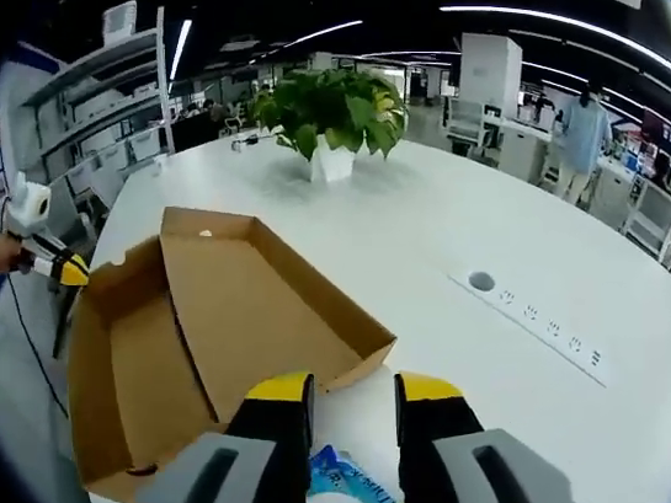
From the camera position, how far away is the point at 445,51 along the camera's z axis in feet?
13.01

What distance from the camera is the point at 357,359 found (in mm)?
233

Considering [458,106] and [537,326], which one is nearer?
[537,326]

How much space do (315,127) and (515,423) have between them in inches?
21.92

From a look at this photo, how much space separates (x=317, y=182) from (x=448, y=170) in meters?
0.40

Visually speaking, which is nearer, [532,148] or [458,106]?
[532,148]

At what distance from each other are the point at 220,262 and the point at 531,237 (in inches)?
21.17

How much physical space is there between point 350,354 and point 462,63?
18.610 ft

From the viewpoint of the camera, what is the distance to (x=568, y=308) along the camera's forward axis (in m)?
0.26

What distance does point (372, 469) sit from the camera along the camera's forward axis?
15.6 cm

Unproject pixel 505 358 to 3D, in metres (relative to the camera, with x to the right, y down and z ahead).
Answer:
(0.186, 0.118, 0.224)

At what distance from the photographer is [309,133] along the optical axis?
46.7 cm

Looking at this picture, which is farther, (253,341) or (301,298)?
(301,298)

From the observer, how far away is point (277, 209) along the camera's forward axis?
0.52 meters

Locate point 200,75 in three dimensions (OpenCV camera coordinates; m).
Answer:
(-3.359, -4.277, 4.588)

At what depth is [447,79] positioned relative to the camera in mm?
4348

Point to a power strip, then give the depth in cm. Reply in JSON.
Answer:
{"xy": [537, 327], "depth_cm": 24.7}

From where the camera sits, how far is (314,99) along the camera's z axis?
45.9 centimetres
